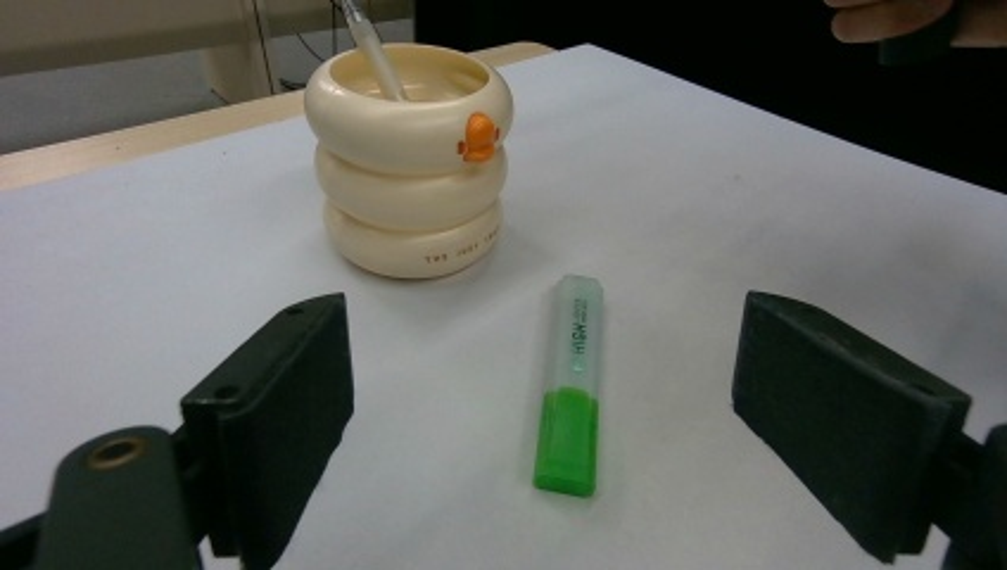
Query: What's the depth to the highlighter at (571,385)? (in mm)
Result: around 227 mm
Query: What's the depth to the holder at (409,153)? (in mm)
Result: around 230 mm
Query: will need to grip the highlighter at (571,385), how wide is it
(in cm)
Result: around 2.3 cm
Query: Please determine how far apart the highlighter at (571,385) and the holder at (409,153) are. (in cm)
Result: around 12.6 cm
